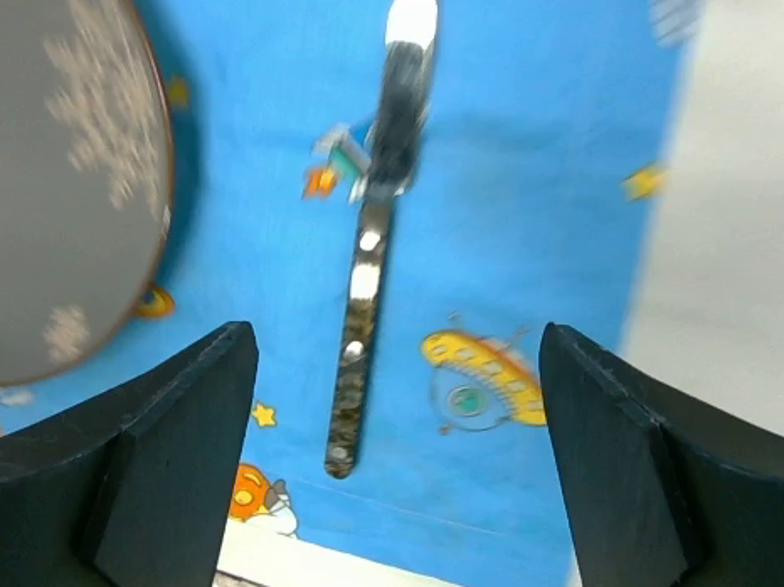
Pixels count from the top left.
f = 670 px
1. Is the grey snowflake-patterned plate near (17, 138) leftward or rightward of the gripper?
Left.
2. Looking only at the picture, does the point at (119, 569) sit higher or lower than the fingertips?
Lower.
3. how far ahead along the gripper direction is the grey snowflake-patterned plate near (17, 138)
13.4 centimetres.
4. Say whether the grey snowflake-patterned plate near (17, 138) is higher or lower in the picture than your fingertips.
Higher.
